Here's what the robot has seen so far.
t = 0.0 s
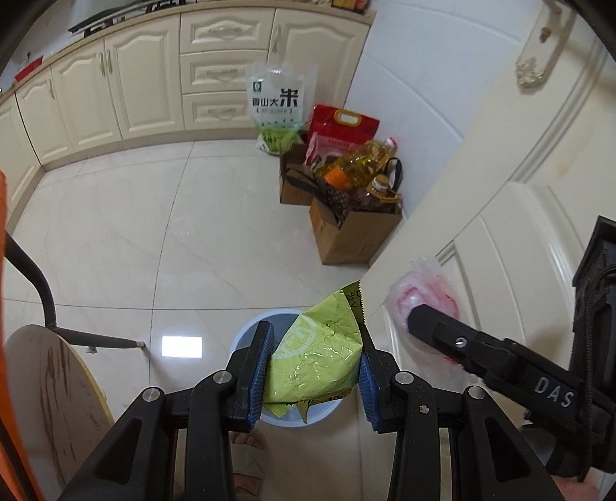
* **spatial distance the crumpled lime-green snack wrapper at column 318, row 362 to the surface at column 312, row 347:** 0.7 cm
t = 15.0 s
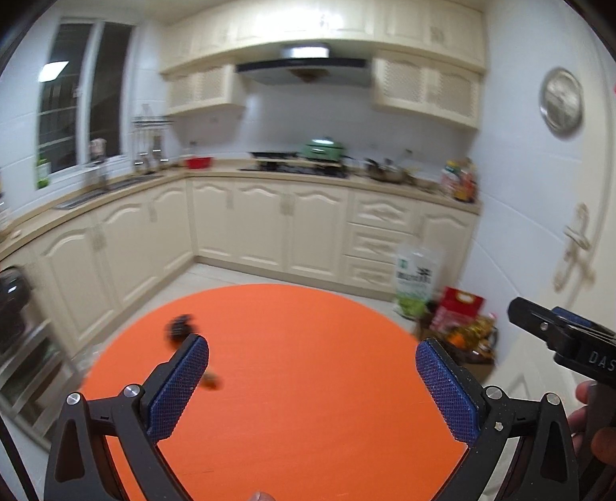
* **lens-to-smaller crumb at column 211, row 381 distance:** 28.0 cm
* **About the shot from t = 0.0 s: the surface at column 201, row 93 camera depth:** 93.7 cm
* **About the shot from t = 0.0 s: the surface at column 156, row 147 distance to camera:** 113.4 cm
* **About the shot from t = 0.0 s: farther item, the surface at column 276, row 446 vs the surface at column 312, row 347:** the surface at column 276, row 446
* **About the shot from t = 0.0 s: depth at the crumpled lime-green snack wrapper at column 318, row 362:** 9.5 cm
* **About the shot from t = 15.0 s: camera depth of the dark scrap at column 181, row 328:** 36.4 cm
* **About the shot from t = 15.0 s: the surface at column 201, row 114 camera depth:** 216.6 cm
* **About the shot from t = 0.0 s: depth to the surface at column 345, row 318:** 10.8 cm
